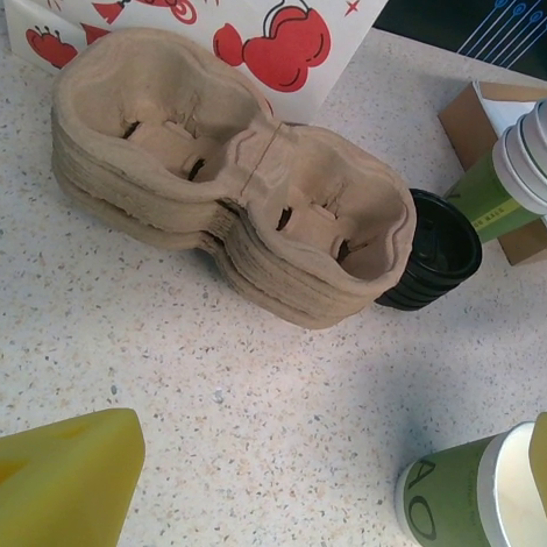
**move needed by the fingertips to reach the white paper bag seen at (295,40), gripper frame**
Left 2.6 cm, then up 7.1 cm, then forward 22.7 cm.

